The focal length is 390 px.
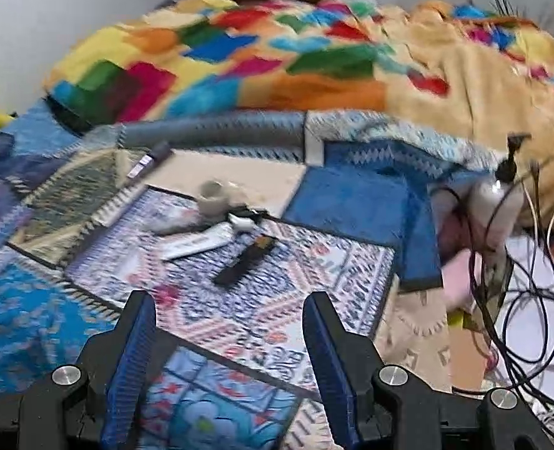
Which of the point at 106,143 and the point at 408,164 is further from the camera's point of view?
the point at 106,143

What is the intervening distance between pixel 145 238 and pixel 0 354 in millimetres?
217

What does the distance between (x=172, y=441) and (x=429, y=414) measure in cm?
28.3

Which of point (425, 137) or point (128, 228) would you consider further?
point (425, 137)

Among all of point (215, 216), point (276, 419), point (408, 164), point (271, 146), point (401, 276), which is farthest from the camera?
point (271, 146)

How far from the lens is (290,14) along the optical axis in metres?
0.972

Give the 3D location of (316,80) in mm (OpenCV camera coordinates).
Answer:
(65, -220, 561)

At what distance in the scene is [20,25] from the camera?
3.716 feet

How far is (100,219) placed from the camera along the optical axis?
0.442 meters

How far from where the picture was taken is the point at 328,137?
1.728 ft

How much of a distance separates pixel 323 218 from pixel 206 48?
59.1 centimetres

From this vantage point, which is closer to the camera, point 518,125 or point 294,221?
point 294,221

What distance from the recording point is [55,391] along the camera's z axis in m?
0.067

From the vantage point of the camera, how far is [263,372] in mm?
297

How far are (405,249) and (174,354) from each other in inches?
9.69

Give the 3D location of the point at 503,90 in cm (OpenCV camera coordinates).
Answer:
(38.5, -21.5, 53.5)

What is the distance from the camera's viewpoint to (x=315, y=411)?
0.886 feet

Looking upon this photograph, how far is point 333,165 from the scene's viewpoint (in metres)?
0.530

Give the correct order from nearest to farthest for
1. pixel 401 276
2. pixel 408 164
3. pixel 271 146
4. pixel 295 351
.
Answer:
pixel 295 351 < pixel 401 276 < pixel 408 164 < pixel 271 146

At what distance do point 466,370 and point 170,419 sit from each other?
0.287 meters

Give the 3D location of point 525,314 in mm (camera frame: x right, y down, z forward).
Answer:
(304, 109, 387)

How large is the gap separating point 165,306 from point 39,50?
1.499 m

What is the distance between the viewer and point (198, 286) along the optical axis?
36.4 centimetres
